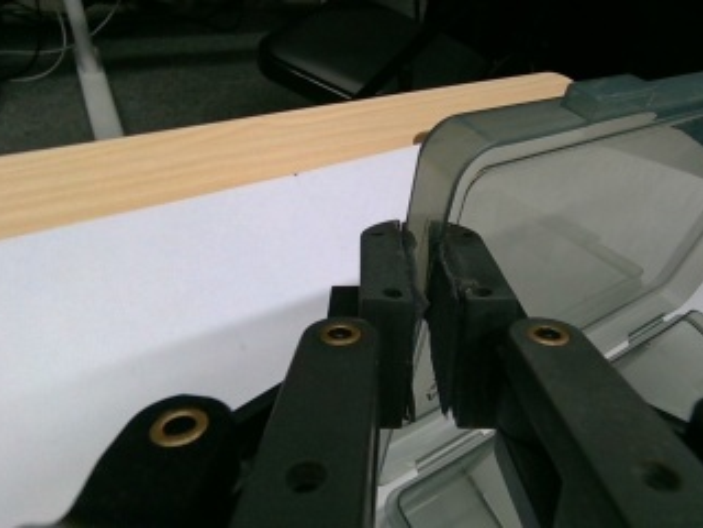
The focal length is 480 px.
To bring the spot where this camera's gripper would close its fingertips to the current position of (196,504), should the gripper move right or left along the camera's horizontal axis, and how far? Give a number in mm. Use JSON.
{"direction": "left", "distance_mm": 34}

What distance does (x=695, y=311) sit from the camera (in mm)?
234

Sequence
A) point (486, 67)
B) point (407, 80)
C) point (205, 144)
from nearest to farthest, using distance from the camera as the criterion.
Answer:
1. point (205, 144)
2. point (407, 80)
3. point (486, 67)

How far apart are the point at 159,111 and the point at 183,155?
1166mm

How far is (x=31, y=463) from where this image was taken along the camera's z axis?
0.192 m

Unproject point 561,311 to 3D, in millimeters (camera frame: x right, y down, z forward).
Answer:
(87, 20, 193)

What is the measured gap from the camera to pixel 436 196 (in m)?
0.104

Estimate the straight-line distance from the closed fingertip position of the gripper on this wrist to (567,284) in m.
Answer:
0.096

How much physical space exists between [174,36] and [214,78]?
28.2 cm

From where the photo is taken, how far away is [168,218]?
0.933 ft

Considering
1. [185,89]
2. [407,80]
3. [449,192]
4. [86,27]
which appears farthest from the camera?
[185,89]

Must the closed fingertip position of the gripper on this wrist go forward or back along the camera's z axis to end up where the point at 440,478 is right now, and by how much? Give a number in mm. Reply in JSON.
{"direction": "forward", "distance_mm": 59}

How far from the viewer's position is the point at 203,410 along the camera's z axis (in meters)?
0.063

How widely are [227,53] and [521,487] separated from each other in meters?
1.789

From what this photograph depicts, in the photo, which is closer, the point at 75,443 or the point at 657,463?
the point at 657,463

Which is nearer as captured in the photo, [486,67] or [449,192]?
[449,192]

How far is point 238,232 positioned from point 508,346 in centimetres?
23.5

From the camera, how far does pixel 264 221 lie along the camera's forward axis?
11.56 inches

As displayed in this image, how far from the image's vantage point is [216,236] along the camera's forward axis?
28.1 centimetres

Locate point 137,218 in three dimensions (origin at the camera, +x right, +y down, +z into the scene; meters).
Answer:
(-0.122, -0.026, 0.281)

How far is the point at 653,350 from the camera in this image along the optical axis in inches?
8.81

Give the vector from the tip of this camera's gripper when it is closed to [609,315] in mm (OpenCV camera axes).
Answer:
(112, 18, 118)

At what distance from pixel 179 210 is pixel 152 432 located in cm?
24.9

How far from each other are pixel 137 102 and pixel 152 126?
0.122 metres

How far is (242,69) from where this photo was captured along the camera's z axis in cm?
159.1

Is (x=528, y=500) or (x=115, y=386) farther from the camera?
(x=115, y=386)

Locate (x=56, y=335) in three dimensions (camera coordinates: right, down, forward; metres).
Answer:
(-0.135, 0.033, 0.228)
